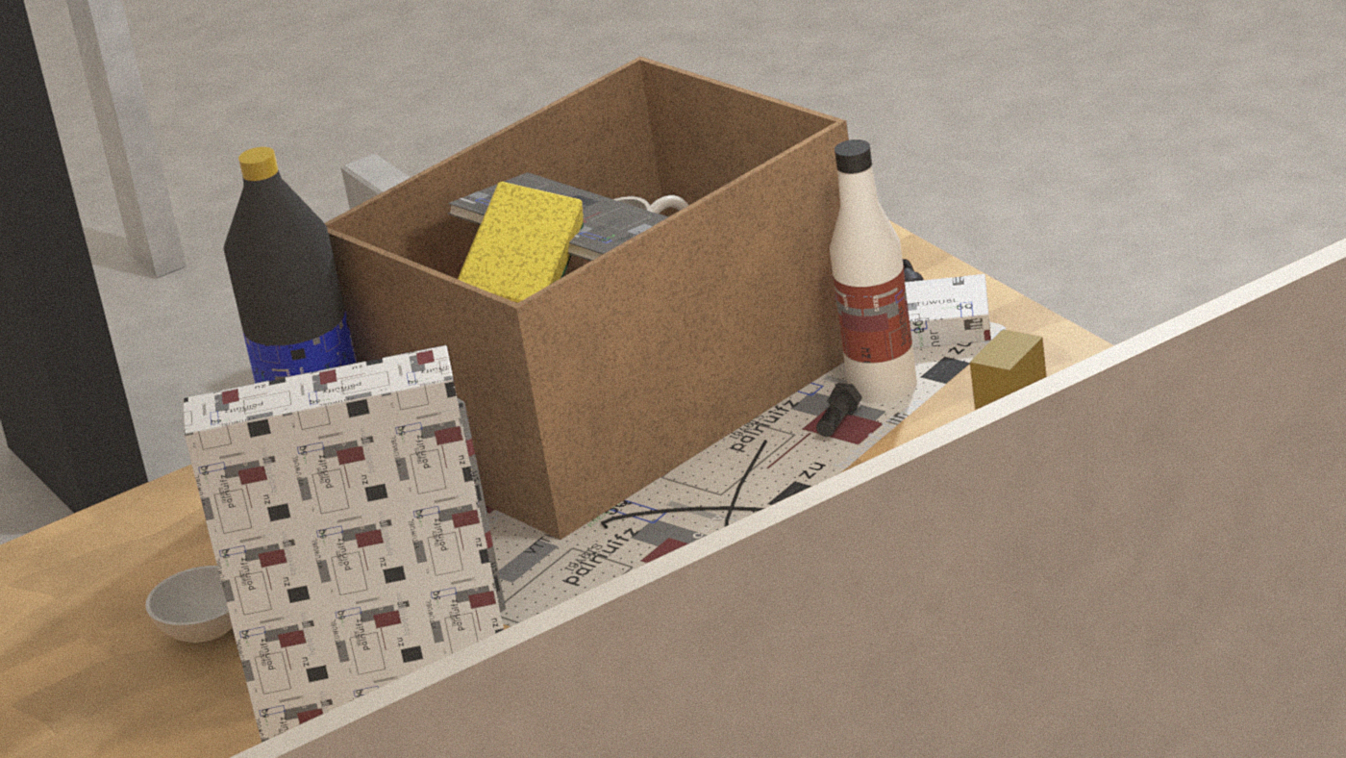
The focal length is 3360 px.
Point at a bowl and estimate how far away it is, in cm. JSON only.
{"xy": [190, 605], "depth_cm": 274.5}
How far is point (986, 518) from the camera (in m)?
2.277
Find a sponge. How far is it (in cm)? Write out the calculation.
Position in the image: (522, 241)
Opposite edges: (480, 224), (570, 260)
Apparent size = sqrt((570 - 480)^2 + (260 - 224)^2) = 97 px
Actual size: about 8.1 cm
Depth = focal length * actual size / apparent size = 3360 * 8.1 / 97 = 280.6 cm
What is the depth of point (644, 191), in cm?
308.6
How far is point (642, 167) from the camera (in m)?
3.075
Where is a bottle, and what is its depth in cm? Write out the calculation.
Position in the image: (870, 285)
Opposite edges: (851, 139), (884, 402)
Apparent size = sqrt((884 - 851)^2 + (402 - 139)^2) = 265 px
Actual size: about 23.7 cm
Depth = focal length * actual size / apparent size = 3360 * 23.7 / 265 = 300.5 cm
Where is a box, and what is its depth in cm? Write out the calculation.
Position in the image: (342, 529)
Opposite edges: (219, 571), (480, 518)
Apparent size = sqrt((480 - 219)^2 + (571 - 518)^2) = 266 px
Actual size: about 19.1 cm
Depth = focal length * actual size / apparent size = 3360 * 19.1 / 266 = 241.3 cm
